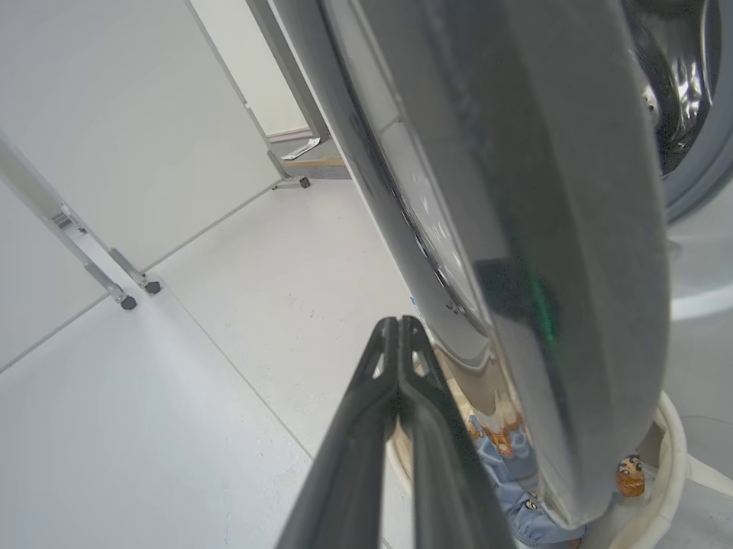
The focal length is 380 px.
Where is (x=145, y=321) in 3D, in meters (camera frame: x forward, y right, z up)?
(1.527, -0.860, -0.183)

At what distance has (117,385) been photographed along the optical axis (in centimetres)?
122.6

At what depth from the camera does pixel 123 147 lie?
1725 millimetres

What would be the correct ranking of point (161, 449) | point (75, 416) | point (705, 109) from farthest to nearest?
point (75, 416)
point (161, 449)
point (705, 109)

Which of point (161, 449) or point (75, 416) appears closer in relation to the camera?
point (161, 449)

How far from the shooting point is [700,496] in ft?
1.32

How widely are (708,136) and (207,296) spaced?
1559 mm

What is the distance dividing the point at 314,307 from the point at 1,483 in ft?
3.21

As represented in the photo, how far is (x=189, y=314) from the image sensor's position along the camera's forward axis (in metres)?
1.44

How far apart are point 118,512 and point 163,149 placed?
1.54 metres

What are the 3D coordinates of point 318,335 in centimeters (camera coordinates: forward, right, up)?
(103.1, -13.2, -16.4)

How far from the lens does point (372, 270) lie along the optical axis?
1201 millimetres

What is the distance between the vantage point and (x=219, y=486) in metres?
0.76

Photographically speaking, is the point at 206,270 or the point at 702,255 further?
the point at 206,270

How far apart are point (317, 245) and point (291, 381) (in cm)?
71.7

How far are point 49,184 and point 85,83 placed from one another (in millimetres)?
435

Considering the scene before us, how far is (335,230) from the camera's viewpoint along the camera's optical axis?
157.9cm

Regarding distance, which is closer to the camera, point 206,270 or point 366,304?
point 366,304

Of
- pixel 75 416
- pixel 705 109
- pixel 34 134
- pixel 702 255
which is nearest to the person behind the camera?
pixel 705 109

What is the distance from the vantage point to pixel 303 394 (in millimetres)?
865

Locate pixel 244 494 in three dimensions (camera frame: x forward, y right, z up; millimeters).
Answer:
(714, -227, -410)

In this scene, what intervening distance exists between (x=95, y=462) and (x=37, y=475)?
0.21 m

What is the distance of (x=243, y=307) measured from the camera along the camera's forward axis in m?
1.34
